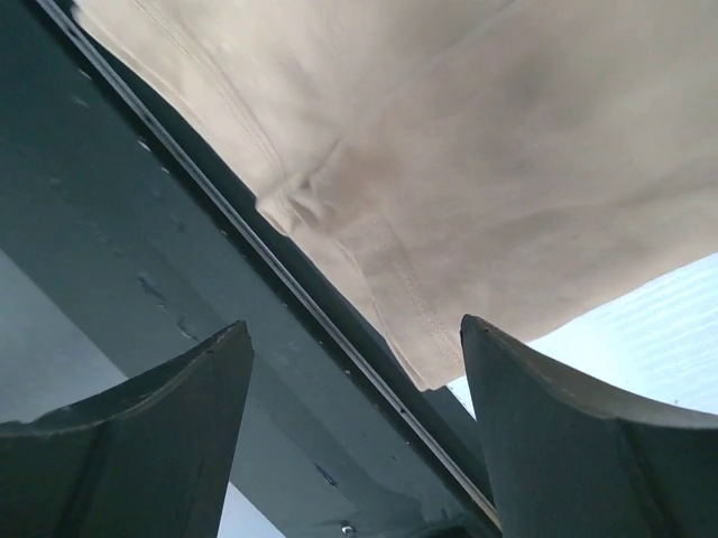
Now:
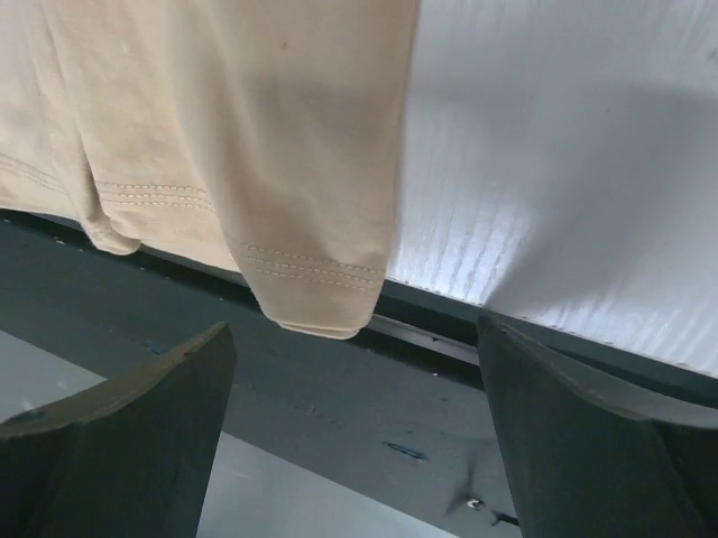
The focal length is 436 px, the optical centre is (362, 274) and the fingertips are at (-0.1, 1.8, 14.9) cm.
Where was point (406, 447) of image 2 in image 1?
[328, 474]
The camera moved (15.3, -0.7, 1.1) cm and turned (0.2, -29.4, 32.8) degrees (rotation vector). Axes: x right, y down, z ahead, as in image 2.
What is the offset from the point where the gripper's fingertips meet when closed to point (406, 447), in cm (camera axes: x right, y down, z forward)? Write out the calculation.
Same point in image 1: (328, 474)
Lens distortion: small
Without the rotation = (328, 474) rotated by (-0.2, 29.4, -32.8) degrees = (695, 424)
Shift in x = 695 − 406 = 289 px
Pixels from centre = 695 − 362 = 333 px
Depth = (focal length × move right − pixels from centre × move ahead) ÷ shift = (436 × 15.3 − 333 × 1.1) ÷ 289 = (6670.8 − 366.3) ÷ 289 = 6304.5 ÷ 289 = 21.8 cm
Right of the camera = (x − centre x) × depth ÷ focal length = (406 − 362) × 21.8 ÷ 436 = 2.2 cm
Down from the camera = (y − centre y) × depth ÷ focal length = (447 − 274) × 21.8 ÷ 436 = 8.7 cm
From the fingertips = (right, down, depth) − fingertips = (2.2, 8.7, 21.8) − (-0.1, 1.8, 14.9) = (2.3, 6.9, 6.9) cm
Is that point where the fingertips would close? no
